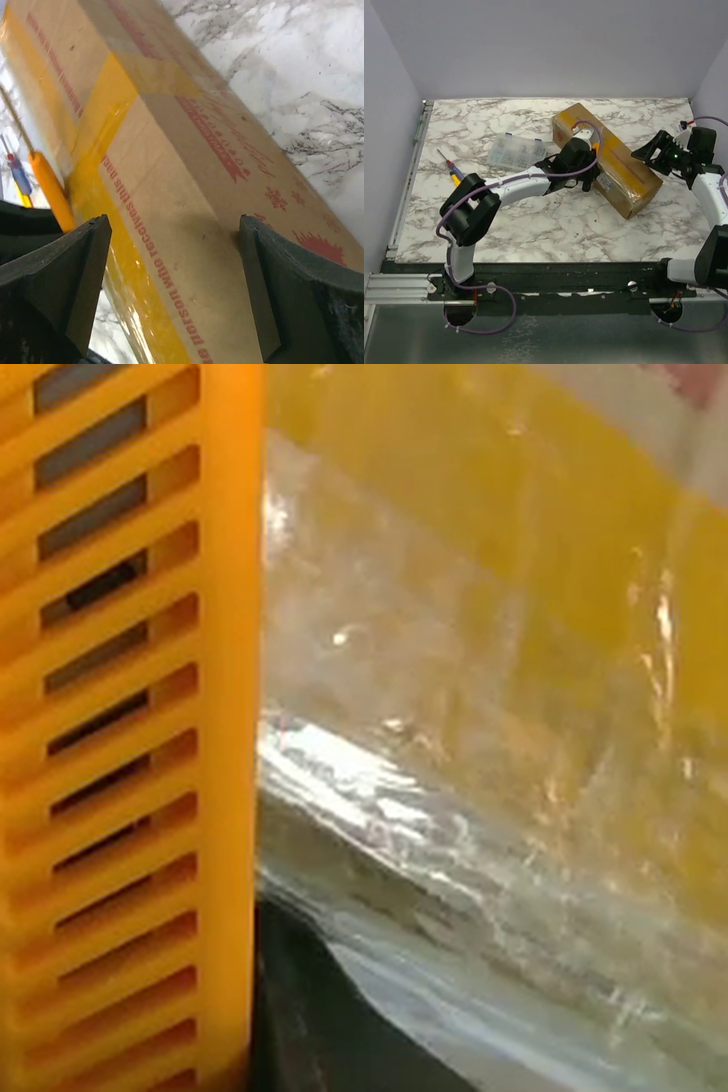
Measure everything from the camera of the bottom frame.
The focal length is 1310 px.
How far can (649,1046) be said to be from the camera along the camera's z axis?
131mm

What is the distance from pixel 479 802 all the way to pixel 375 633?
0.018 metres

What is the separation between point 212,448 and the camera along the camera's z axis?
0.084m

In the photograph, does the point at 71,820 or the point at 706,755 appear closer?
the point at 71,820

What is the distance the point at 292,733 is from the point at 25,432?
40mm

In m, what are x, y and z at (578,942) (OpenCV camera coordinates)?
(0.020, 0.020, 0.127)

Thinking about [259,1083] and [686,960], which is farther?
[686,960]

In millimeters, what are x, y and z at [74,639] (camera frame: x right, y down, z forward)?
(-19, -6, 86)

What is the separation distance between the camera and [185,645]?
3.47 inches

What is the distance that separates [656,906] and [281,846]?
4.0 centimetres

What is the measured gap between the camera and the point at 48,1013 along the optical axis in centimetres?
9.6

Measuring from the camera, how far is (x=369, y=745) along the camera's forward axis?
11.5 centimetres

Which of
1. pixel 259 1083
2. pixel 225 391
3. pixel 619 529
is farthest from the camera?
pixel 619 529

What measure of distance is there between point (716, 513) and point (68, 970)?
0.271 ft

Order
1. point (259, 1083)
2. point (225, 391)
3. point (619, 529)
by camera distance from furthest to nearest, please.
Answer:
point (619, 529) → point (259, 1083) → point (225, 391)

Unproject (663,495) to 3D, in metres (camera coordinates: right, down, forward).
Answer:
(0.029, -0.023, 0.136)

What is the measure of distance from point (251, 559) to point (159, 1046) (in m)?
0.039

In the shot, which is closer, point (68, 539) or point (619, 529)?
point (68, 539)

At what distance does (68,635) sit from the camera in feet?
0.282

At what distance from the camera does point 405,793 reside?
11.7 centimetres

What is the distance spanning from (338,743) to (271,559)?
1.7cm

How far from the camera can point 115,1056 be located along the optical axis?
100 mm

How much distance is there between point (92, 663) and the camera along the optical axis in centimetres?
8.8
